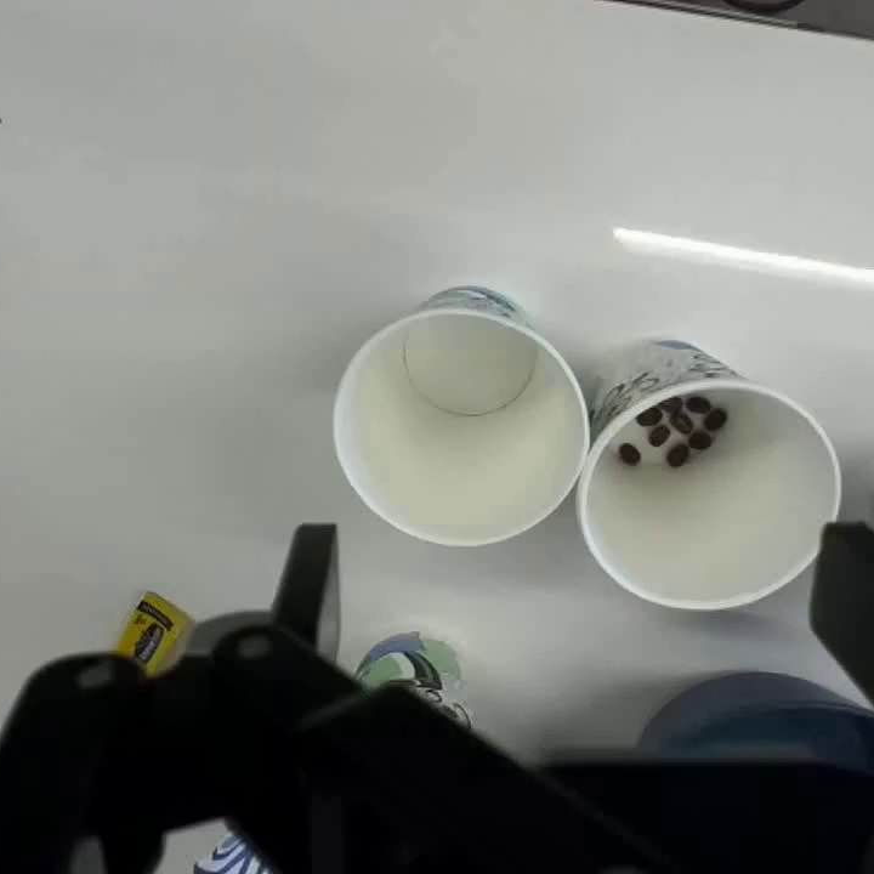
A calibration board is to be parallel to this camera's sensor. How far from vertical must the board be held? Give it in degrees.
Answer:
~68 degrees.
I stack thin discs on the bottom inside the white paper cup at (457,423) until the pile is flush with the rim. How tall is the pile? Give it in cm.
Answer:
~11 centimeters.
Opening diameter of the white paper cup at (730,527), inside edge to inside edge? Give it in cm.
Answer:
~8 centimeters.
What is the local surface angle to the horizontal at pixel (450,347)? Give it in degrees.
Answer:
~1 degree.
